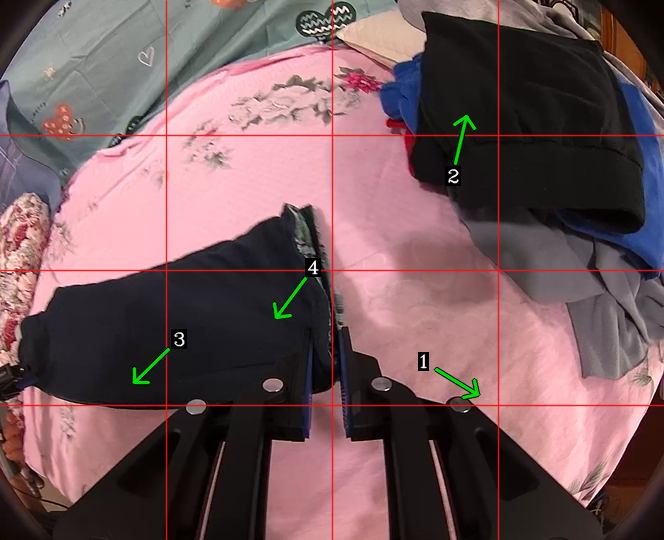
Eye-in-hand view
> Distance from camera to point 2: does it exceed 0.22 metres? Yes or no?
No
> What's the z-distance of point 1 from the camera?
~0.110 metres
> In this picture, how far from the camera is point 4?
~0.146 metres
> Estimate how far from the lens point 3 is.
~0.129 metres
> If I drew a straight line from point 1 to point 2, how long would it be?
~0.164 metres
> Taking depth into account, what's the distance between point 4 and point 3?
~0.120 metres
